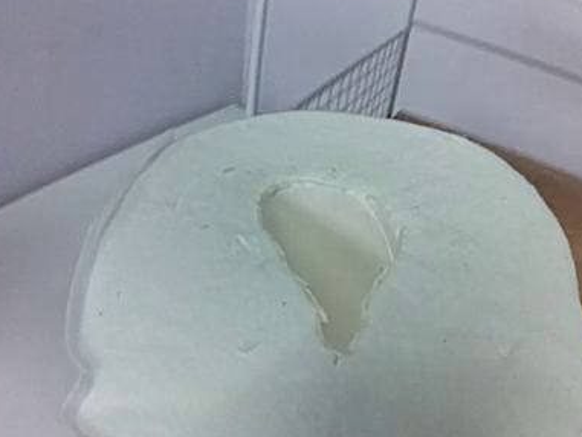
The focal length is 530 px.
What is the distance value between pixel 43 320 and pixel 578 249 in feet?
1.618

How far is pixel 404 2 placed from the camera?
1.942ft

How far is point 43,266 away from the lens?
0.563m

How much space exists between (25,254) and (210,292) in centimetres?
57.1

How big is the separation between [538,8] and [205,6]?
0.493 m

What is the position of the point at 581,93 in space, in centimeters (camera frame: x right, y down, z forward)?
(30.5, -13.1, 48.5)

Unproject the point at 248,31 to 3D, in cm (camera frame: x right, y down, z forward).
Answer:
(-7.5, -31.4, 84.7)

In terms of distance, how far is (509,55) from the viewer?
1.694ft

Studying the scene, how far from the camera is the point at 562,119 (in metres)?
0.516

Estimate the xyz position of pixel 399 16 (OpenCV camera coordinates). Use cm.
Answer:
(13.2, -25.1, 60.8)

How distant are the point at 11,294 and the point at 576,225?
21.55 inches

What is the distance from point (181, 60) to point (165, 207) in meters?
0.726

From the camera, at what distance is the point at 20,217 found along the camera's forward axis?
62.2 cm

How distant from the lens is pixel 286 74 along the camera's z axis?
2.644 ft

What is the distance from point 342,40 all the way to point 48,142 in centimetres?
43.0

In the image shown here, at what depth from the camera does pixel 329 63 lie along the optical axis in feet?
2.398

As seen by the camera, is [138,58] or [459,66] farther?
[138,58]

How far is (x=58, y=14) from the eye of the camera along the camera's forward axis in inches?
22.73

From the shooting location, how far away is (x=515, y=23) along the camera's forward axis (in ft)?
1.616

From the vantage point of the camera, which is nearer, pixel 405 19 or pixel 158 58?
pixel 405 19

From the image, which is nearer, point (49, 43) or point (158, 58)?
point (49, 43)
